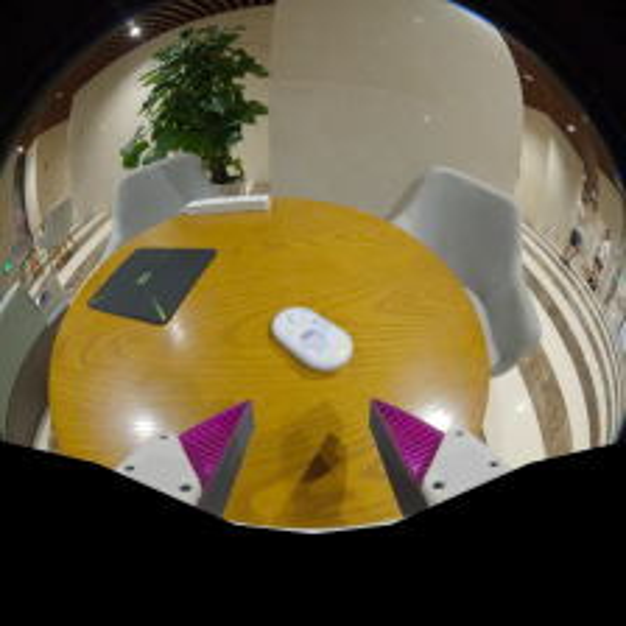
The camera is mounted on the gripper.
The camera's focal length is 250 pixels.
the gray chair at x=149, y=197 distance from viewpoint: 35.3in
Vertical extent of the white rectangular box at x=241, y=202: 1.2in
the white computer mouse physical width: 2.1in
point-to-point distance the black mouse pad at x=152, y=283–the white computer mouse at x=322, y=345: 12.9in
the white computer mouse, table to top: 1.0in
